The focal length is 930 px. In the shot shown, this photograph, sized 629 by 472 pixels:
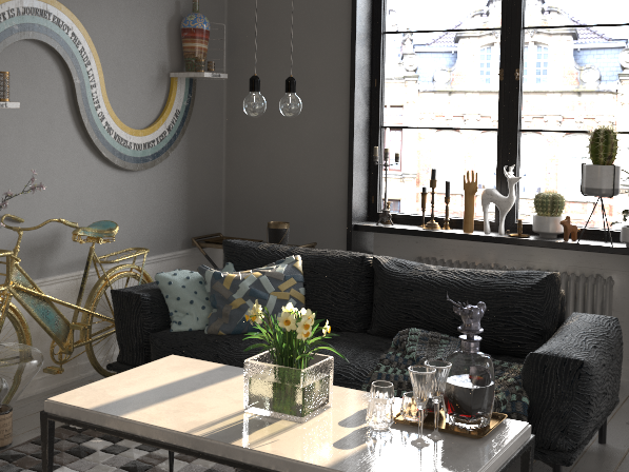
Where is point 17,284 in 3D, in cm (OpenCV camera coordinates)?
(-142, 24, 440)

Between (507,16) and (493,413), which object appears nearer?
(493,413)

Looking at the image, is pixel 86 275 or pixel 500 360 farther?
pixel 86 275

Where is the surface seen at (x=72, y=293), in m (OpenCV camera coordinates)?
(-1.32, 0.31, 5.04)

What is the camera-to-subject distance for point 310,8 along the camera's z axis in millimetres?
5788

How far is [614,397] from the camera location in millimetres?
4145

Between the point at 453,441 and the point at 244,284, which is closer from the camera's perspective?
the point at 453,441

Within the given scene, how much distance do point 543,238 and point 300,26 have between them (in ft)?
6.46

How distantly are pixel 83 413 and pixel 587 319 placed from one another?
2290mm

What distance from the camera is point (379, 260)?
459 cm

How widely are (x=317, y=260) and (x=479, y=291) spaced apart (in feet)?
2.80

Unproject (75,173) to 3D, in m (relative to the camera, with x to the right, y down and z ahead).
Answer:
(-1.30, -0.34, 4.97)

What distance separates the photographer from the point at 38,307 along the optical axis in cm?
455

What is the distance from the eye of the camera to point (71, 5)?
4818 millimetres

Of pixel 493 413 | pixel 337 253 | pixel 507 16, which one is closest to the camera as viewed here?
pixel 493 413

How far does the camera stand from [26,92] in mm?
4600

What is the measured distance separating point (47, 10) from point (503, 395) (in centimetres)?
288

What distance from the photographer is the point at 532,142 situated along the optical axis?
3638 cm

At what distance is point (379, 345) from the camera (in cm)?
441

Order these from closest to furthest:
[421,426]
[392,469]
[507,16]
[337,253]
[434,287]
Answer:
[392,469], [421,426], [434,287], [337,253], [507,16]

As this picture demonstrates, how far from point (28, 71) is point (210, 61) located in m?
1.29

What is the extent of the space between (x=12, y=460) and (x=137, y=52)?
8.16 feet

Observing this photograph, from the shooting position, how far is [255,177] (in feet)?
20.1
